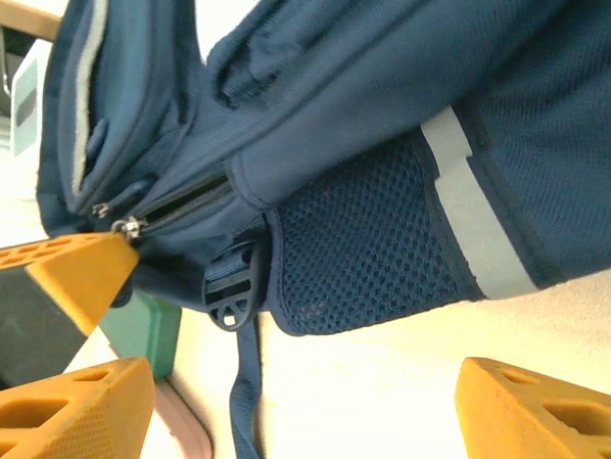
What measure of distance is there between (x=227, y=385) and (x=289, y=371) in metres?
0.069

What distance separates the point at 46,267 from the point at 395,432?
15.8 cm

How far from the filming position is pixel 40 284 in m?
0.139

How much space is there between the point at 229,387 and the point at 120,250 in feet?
0.469

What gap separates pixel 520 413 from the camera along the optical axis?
68 millimetres

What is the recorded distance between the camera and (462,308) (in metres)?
0.156

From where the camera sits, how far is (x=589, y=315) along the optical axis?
0.416 ft

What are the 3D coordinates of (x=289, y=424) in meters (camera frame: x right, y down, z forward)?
(-0.009, 0.112, 0.227)

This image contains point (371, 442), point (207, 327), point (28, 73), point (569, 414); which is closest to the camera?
point (569, 414)

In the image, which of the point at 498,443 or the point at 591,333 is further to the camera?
the point at 591,333

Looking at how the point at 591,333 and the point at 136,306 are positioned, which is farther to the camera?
the point at 136,306

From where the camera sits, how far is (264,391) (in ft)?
0.799

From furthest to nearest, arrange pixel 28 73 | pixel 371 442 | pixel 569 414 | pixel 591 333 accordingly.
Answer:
pixel 28 73, pixel 371 442, pixel 591 333, pixel 569 414

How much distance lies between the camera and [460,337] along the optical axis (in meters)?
0.156

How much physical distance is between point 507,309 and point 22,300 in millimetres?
171

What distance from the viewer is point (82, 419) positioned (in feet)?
0.218

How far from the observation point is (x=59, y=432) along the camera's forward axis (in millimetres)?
61

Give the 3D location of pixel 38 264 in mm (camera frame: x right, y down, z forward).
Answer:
(-96, 12, 142)

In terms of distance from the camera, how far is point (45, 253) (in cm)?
15.8

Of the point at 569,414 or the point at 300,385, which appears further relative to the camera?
the point at 300,385

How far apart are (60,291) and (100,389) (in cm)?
8.4

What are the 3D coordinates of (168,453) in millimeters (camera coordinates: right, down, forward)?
(-98, 160, 282)
